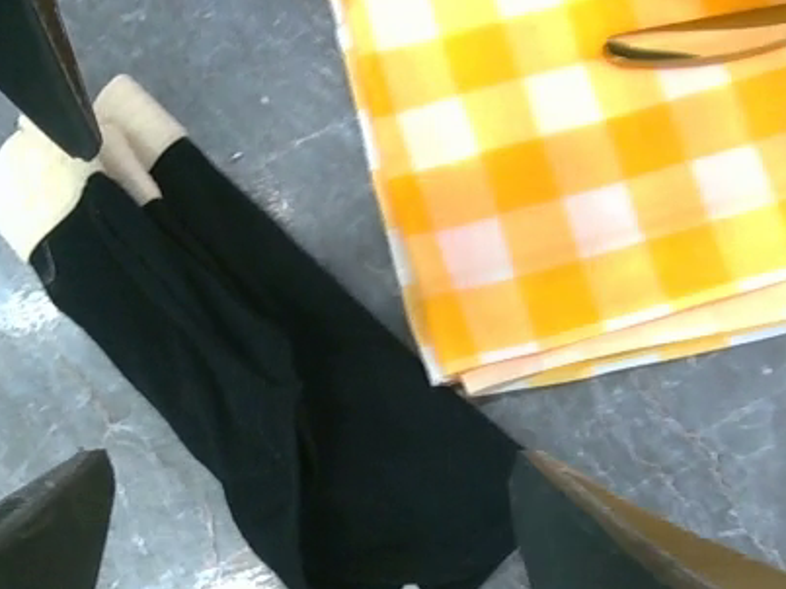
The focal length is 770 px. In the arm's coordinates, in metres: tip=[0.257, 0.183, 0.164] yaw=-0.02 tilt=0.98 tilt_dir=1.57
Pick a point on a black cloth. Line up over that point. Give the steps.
Black cloth: pixel (361, 474)
Going straight down, the gripper lands at: (329, 467)
Offset right in the picture ~ 0.012 m
Offset up in the picture ~ -0.004 m
Picture right, in the arm's axes = (cos(yaw), sin(yaw)) = (cos(-0.02), sin(-0.02)) = (1.000, -0.020)
Picture up, in the arm's axes = (-sin(yaw), cos(yaw)) = (0.020, 1.000)
Move = offset right * picture right + offset up * picture up = 0.012 * (1.000, -0.020) + (-0.004) * (0.020, 1.000) = (0.012, -0.004) m
Goal = tip + move = (0.257, 0.183) + (0.012, -0.004) = (0.269, 0.179) m
Length of the move = sqrt(0.012**2 + (-0.004)**2) = 0.013 m
Lined up before the move (within 0.02 m)? 0.013 < 0.02, so yes
